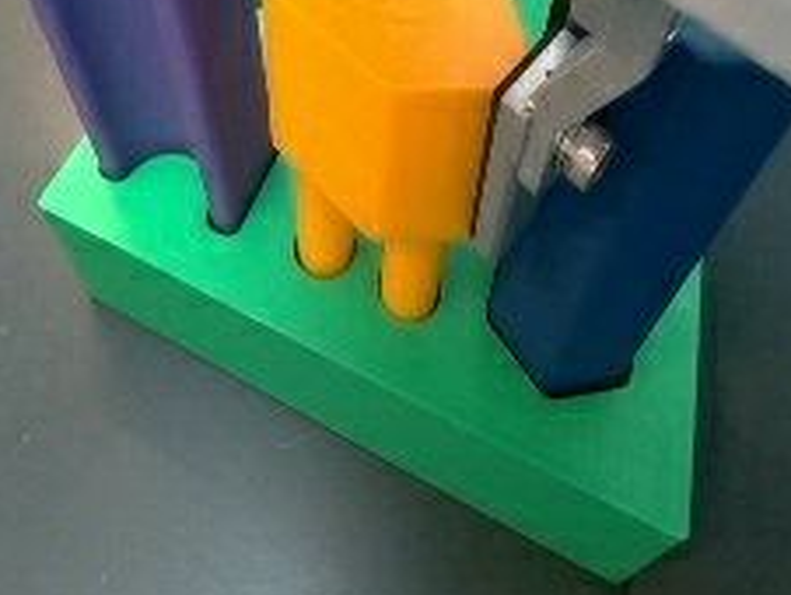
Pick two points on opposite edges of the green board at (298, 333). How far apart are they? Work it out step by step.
Actual size ~ 22.9 cm
Opposite edges: (81, 276), (690, 436)
Size in the image = sqrt((690 - 81)**2 + (436 - 276)**2) = 630 px
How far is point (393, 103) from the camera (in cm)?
11.6
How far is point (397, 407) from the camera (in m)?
0.177
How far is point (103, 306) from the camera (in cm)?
23.8
